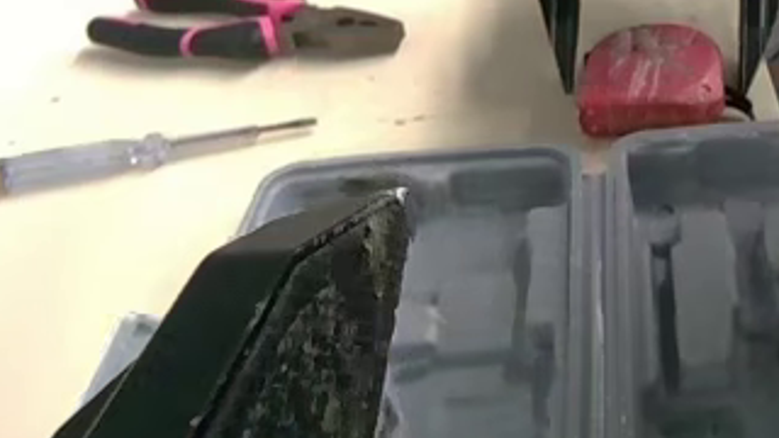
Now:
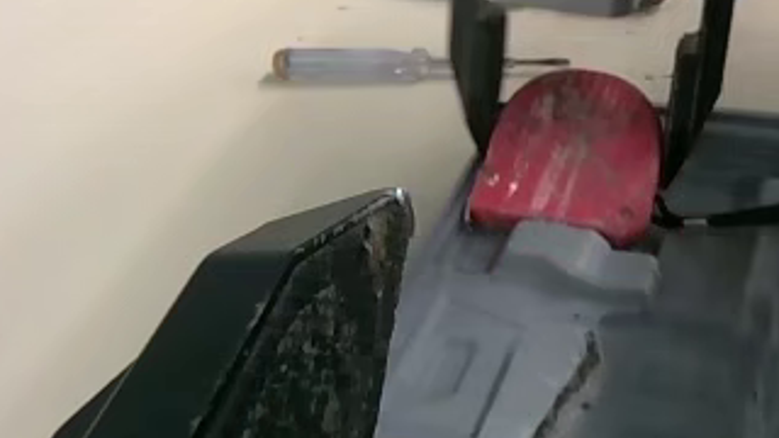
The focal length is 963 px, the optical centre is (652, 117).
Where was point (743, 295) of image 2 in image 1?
[523, 327]
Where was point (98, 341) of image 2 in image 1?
out of view
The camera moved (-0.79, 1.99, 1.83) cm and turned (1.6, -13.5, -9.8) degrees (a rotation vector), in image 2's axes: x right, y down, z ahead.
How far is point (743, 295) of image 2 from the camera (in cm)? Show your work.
Match in image 1: (523, 327)
Lens distortion: small
With the camera's turn undone = (523, 327) rotated by (-1.6, 13.5, 9.8) degrees = (714, 348)
Parallax in y = 348 - 295 = 53 px
Pixels from centre = 348 - 117 = 231 px
Depth = (focal length * move down - pixels from centre * move ahead) / parallax = (963 * 1.99 - 231 * 1.83) / 53 = (1916.37 - 422.73) / 53 = 1493.64 / 53 = 28.2 cm
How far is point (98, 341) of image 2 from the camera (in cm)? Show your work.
Match in image 1: out of view, so can't triangulate
Depth by eye ≈ 29.4 cm
